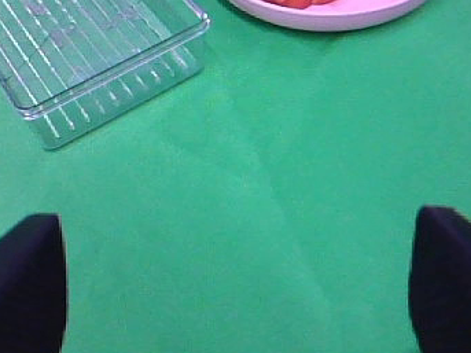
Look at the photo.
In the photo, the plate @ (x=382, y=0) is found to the right of the gripper.
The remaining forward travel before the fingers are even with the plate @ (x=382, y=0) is 38.7 cm.
